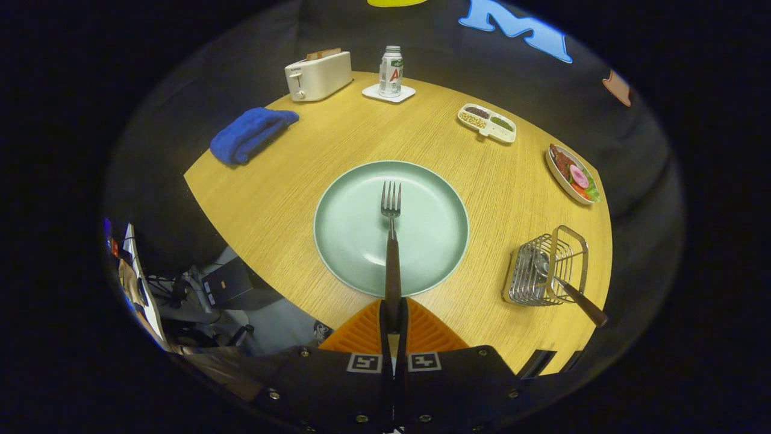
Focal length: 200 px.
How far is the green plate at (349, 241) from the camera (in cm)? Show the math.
Real span: about 20.7 cm
Edge pixels: (313, 233), (468, 224)
Apparent span = sqrt((468 - 313)^2 + (233 - 224)^2) = 155 px
Distance from the camera = focal length * real span / apparent span = 200 * 20.7 / 155 = 26.7 cm
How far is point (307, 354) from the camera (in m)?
0.064
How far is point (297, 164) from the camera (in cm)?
32.7
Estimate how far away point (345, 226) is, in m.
0.266
